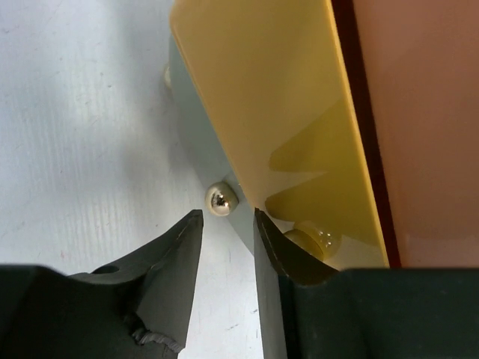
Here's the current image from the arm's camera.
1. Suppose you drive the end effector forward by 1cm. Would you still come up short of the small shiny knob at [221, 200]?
yes
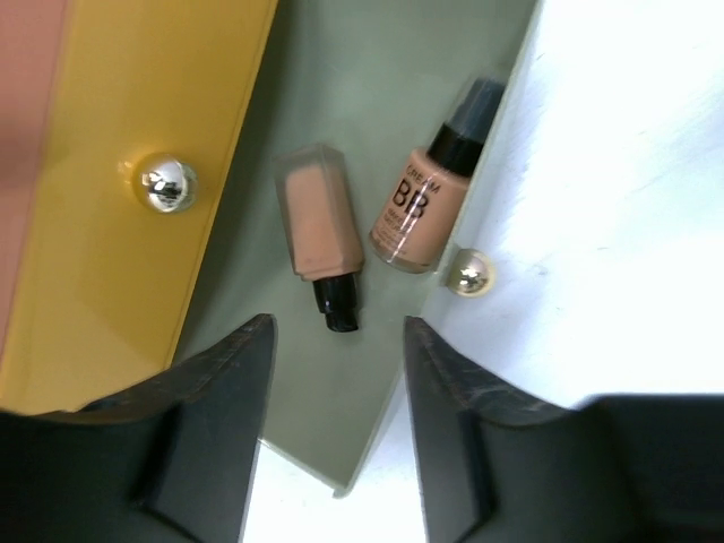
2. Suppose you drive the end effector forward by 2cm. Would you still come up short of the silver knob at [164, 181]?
yes
